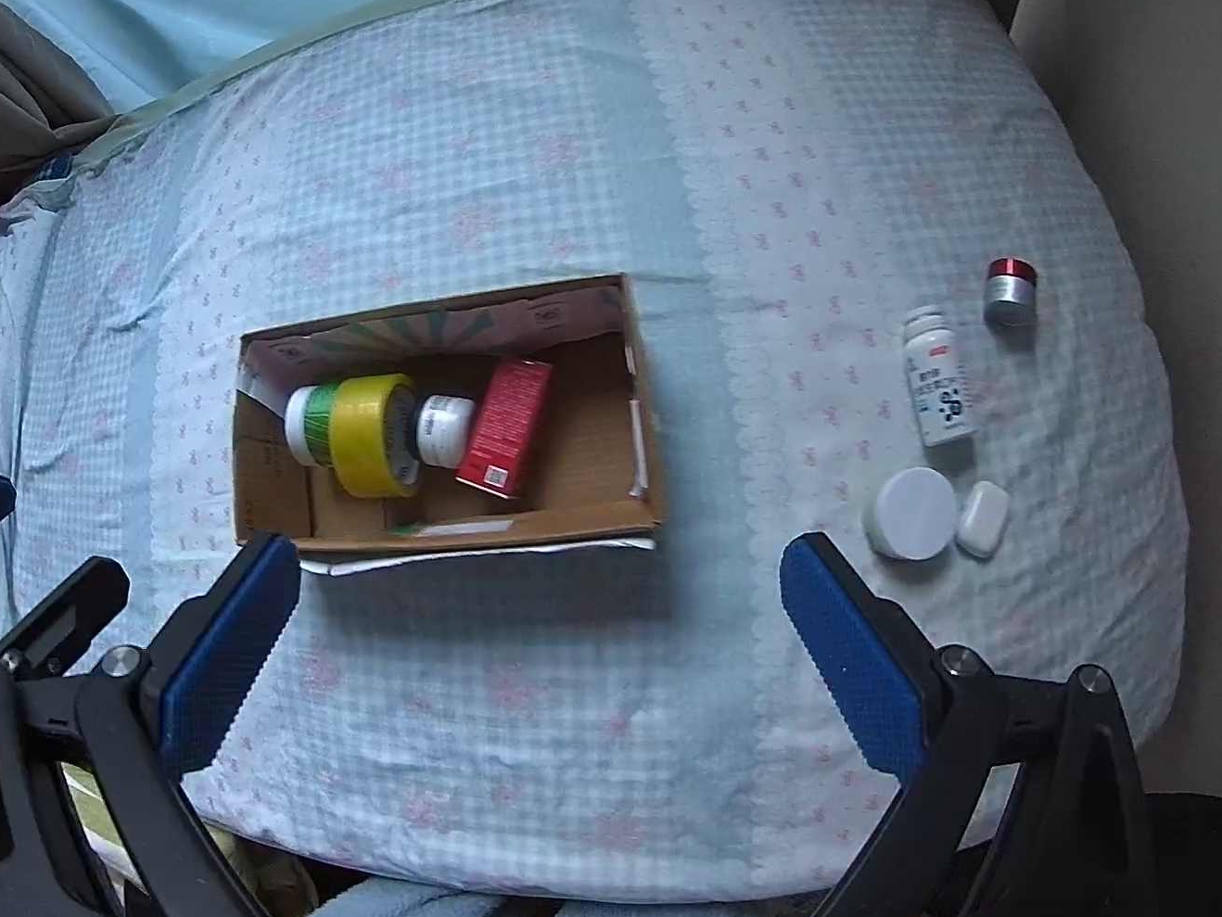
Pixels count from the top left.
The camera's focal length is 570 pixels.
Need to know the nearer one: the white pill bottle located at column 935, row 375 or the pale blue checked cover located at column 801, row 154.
The white pill bottle.

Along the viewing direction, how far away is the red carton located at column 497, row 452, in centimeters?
40.0 cm.

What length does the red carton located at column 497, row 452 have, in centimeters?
9.7 cm.

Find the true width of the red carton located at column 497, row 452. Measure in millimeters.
43 mm.

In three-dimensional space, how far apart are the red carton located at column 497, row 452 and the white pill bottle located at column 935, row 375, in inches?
12.9 in.

